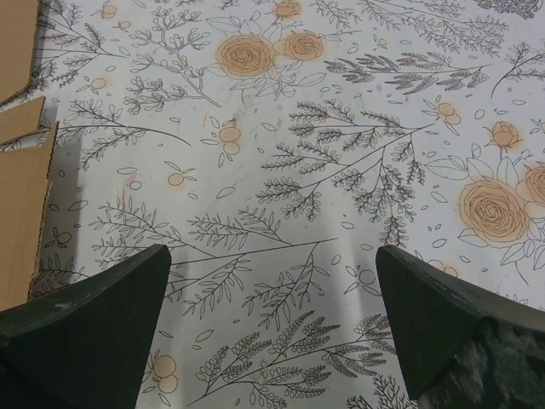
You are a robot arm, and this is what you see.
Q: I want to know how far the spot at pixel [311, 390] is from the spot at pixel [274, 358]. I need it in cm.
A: 2.1 cm.
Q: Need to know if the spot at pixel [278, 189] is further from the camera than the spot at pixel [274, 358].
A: Yes.
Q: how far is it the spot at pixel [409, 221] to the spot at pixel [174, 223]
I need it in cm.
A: 12.7 cm.
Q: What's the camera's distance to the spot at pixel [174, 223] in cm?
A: 19.7 cm.
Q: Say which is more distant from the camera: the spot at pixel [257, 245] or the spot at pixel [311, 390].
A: The spot at pixel [257, 245].
